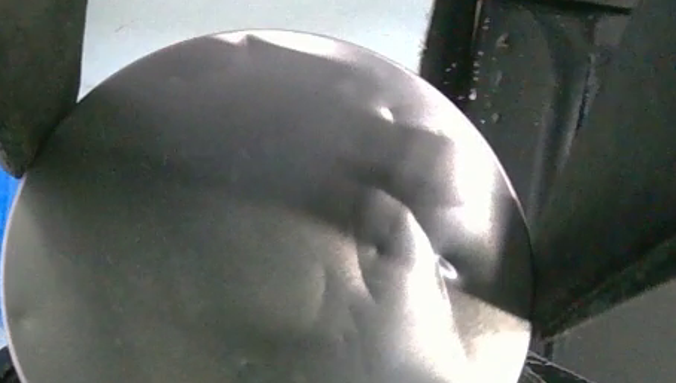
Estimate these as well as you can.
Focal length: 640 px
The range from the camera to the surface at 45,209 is 92 millimetres.
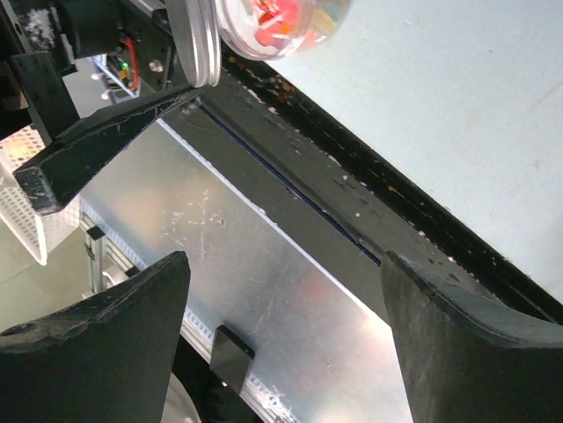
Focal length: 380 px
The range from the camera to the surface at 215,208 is 494 millimetres.
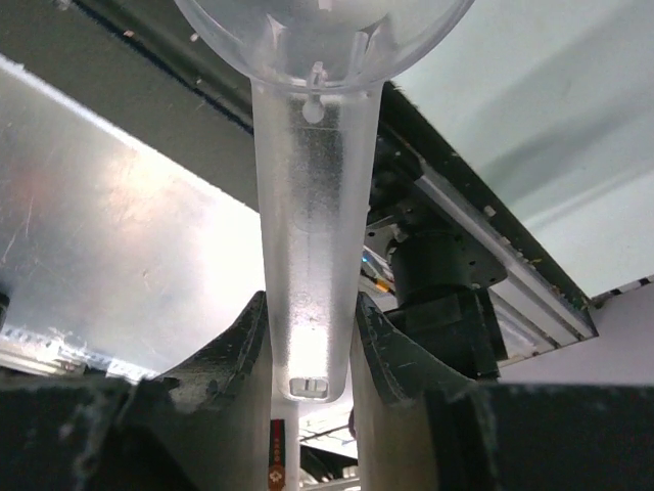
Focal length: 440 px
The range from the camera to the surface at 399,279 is 369 millimetres.
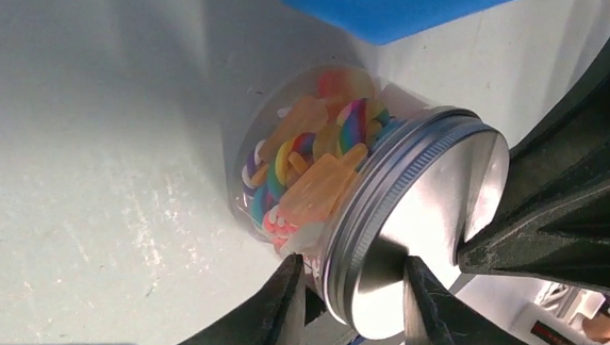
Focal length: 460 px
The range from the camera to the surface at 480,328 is 79 millimetres.
